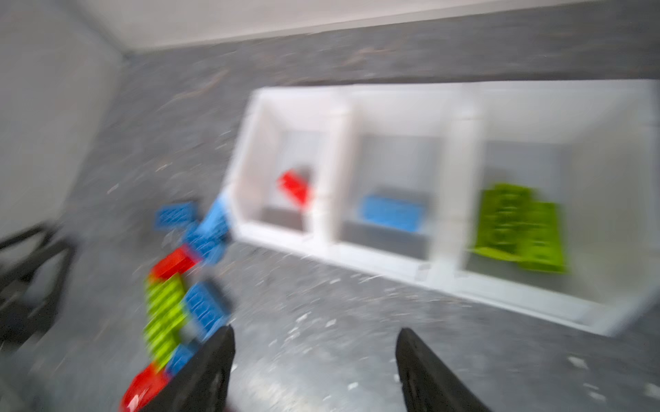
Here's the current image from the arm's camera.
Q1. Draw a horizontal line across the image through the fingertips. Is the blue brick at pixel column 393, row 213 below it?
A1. no

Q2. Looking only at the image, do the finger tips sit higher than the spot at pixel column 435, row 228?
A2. no

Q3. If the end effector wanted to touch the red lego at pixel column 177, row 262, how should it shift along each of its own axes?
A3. left 19.7 cm / down 13.0 cm / forward 20.3 cm

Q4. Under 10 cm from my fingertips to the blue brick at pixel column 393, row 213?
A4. no

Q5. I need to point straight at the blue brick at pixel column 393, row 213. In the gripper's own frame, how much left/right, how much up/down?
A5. right 8.5 cm / down 3.2 cm

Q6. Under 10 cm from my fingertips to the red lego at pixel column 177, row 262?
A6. no

